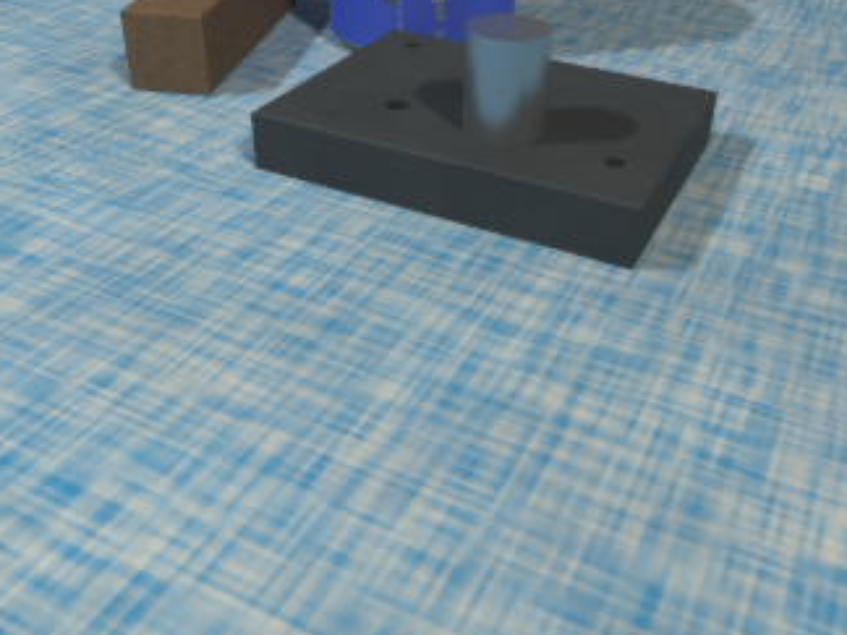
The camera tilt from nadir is 54°.
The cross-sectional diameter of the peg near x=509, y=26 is 0.9 inches.
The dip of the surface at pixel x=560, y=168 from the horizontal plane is 0°.
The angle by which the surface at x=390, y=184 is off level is 90°.
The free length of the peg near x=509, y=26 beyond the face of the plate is 1.2 inches.
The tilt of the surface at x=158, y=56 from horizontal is 90°.
